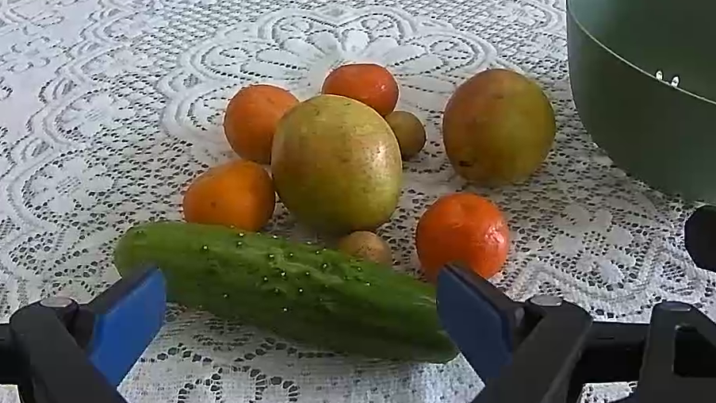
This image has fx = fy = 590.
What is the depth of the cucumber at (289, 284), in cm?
24.4
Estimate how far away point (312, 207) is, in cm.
27.0
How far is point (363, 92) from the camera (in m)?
0.342
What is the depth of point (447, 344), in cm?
21.1
